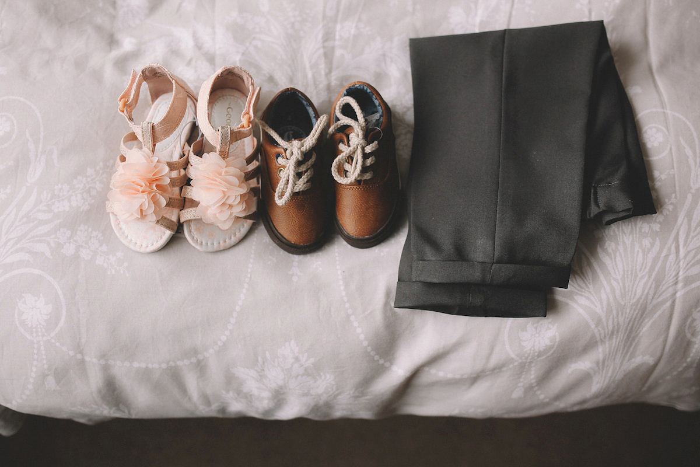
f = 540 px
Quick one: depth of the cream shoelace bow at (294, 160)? 412 millimetres
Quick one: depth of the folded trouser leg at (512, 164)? 426 millimetres
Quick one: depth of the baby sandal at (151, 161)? 419 millimetres
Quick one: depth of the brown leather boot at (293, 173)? 414 millimetres
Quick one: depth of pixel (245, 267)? 443 millimetres
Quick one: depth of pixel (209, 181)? 415 millimetres
